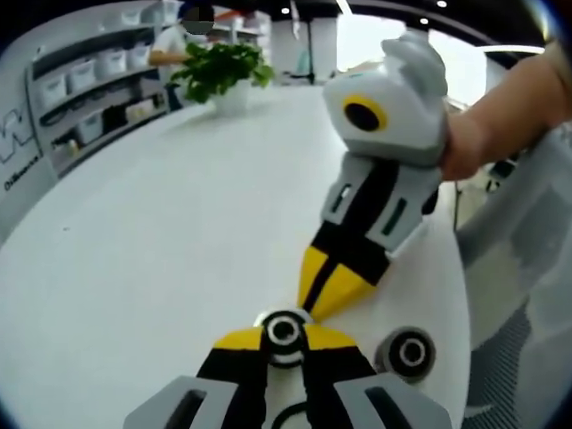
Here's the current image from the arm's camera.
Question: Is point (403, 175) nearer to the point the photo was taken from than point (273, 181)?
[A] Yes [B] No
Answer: [A] Yes

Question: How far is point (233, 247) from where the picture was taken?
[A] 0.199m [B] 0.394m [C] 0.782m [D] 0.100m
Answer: [A] 0.199m

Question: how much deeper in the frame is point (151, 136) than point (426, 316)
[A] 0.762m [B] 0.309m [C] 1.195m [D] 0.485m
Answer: [D] 0.485m

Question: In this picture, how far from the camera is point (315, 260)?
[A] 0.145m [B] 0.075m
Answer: [A] 0.145m

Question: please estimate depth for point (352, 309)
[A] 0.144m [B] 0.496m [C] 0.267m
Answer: [A] 0.144m

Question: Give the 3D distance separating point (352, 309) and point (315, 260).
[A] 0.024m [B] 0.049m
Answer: [B] 0.049m

